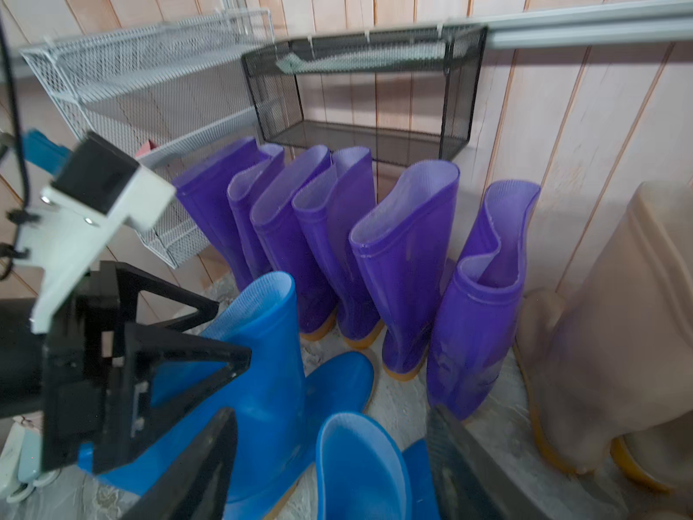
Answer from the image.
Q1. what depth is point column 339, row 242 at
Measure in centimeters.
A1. Close to 34.4 cm.

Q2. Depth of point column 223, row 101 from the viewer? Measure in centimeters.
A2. It's roughly 59.7 cm from the lens.

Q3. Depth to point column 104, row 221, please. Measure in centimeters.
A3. About 13.9 cm from the camera.

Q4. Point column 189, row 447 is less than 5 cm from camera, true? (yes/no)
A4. no

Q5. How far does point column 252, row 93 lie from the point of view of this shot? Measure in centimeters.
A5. Depth: 48.2 cm.

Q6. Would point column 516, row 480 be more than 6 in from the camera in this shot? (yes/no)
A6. yes

